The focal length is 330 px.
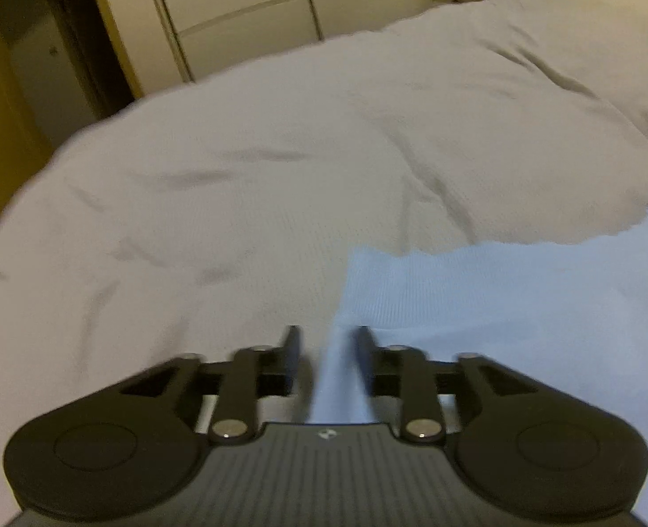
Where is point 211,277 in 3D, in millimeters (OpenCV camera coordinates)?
(-79, 10, 226)

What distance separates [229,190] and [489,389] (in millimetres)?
284

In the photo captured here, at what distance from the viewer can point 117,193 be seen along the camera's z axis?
0.34 meters

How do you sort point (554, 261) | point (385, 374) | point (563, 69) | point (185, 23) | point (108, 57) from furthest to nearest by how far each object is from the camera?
point (108, 57), point (185, 23), point (563, 69), point (554, 261), point (385, 374)

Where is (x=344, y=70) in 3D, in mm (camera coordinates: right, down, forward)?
(35, -339, 517)

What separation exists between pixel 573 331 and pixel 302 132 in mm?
331

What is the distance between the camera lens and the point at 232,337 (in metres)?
0.18

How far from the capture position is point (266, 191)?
0.29 metres

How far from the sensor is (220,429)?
6.2cm

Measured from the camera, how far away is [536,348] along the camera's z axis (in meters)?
0.14

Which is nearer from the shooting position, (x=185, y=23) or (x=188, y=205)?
(x=188, y=205)

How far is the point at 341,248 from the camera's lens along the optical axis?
0.23 m

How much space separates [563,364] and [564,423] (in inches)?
3.95

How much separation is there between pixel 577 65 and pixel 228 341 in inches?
23.28

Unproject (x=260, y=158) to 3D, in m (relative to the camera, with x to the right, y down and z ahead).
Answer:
(-0.067, -0.111, 0.336)

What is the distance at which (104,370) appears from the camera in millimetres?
177

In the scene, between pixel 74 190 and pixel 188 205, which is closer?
pixel 188 205

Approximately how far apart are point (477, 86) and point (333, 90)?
210mm

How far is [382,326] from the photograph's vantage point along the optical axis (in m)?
0.17

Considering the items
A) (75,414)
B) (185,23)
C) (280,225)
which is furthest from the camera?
(185,23)

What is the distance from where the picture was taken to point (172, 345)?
18.7cm

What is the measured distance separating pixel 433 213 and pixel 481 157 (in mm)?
92
